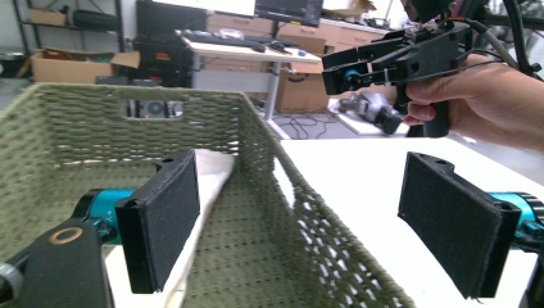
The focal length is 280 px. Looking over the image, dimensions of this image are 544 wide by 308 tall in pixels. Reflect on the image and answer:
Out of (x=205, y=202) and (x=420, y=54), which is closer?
(x=420, y=54)

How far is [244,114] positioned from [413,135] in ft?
4.580

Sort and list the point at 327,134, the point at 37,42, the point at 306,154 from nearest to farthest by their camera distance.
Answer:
the point at 306,154 → the point at 327,134 → the point at 37,42

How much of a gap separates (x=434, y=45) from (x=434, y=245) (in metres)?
0.197

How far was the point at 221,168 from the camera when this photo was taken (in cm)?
40.1

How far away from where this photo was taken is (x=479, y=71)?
228 mm

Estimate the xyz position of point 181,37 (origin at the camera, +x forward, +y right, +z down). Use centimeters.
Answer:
(158.8, -51.3, -66.0)

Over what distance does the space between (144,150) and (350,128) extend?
2.256 m

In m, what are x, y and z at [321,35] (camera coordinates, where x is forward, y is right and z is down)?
(2.663, 0.484, -1.131)

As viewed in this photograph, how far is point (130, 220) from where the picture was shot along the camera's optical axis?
63mm

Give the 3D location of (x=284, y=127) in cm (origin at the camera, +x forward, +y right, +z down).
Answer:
(229.2, 10.8, -20.7)

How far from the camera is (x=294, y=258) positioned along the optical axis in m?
0.273

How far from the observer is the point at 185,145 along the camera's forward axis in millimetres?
433

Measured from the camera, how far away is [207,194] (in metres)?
0.363

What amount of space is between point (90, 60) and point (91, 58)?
8.9cm

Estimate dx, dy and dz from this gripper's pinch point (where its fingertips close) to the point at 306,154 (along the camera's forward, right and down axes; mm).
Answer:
(434, 58, -3)

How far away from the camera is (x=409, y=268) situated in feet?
1.069

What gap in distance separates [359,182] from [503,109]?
276 mm

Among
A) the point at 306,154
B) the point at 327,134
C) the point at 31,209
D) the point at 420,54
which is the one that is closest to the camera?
the point at 420,54

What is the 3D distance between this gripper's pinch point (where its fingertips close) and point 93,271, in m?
0.077

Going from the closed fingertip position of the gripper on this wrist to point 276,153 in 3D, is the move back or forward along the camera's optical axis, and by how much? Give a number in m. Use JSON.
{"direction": "forward", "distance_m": 0.179}

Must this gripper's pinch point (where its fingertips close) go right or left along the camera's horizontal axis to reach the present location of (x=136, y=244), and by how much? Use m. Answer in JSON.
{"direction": "left", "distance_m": 0.042}

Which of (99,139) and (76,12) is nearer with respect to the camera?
(99,139)

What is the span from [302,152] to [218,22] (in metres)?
1.732

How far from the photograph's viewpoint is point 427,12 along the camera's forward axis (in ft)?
0.799

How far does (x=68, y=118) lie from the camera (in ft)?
1.178
